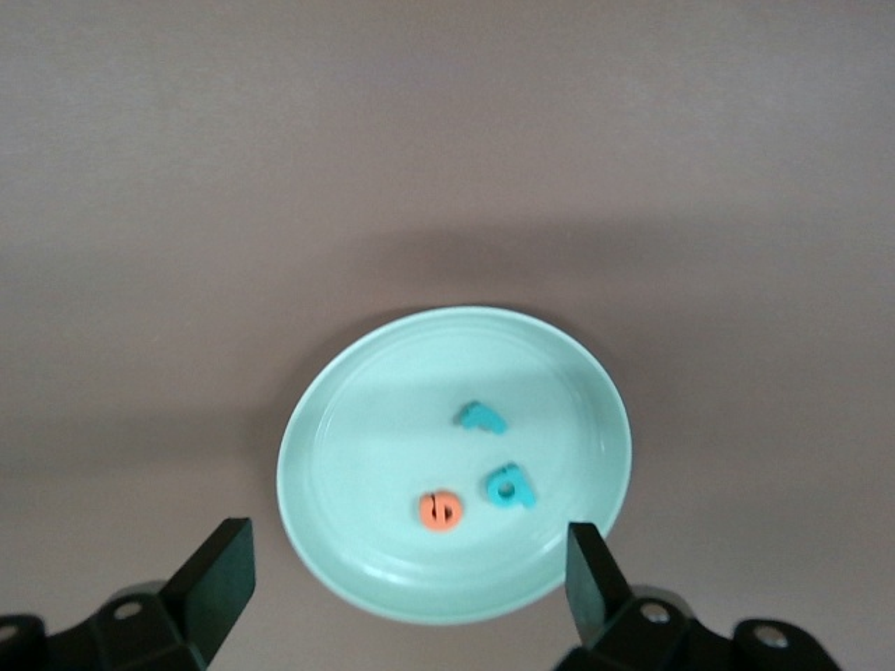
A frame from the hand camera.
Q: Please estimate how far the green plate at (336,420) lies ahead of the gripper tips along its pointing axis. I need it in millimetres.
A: 135 millimetres.
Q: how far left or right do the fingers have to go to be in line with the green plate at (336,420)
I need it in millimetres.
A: 51 millimetres to the left.
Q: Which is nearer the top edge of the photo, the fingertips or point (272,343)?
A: Point (272,343).
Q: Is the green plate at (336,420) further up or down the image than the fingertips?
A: Up.
